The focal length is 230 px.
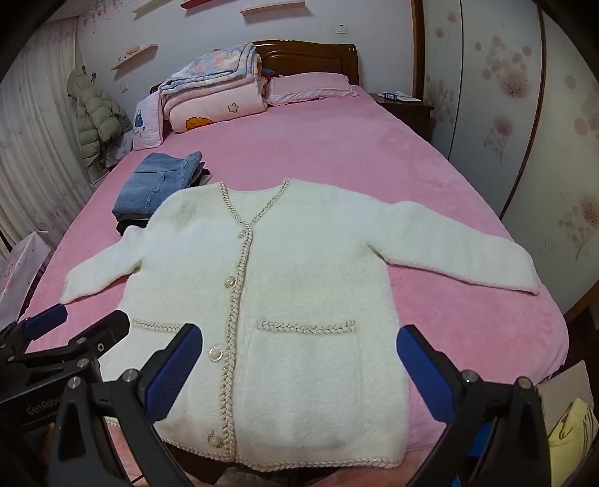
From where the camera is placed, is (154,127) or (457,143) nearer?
(154,127)

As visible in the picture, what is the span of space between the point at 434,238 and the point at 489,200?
1149 mm

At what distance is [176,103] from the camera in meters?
1.13

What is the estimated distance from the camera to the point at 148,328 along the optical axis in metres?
0.34

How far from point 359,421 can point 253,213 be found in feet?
1.56

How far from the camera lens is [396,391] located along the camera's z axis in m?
0.23

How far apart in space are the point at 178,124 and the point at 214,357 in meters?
1.47

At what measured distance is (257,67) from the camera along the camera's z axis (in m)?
1.20

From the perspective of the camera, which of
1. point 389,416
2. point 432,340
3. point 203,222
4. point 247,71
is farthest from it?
point 247,71

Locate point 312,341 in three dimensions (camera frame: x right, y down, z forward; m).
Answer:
(0.018, 0.136, 0.305)

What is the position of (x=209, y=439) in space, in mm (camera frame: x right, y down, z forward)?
(-123, 264, 214)

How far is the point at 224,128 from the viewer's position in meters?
1.14

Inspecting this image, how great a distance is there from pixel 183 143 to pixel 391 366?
1.34 m

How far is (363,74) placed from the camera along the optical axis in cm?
154.8

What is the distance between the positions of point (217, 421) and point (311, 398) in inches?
5.30

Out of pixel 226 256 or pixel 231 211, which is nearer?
pixel 226 256

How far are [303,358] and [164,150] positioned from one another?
4.311 feet

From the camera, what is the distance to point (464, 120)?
3.729 feet

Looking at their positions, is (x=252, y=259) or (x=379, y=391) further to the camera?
(x=252, y=259)

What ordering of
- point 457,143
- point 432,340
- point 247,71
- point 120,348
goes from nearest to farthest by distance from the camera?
point 432,340, point 120,348, point 247,71, point 457,143

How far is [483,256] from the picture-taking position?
36.8 cm

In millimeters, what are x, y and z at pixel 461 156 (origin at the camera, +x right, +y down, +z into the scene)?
(1164, -648, 1296)

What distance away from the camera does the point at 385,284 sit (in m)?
0.36
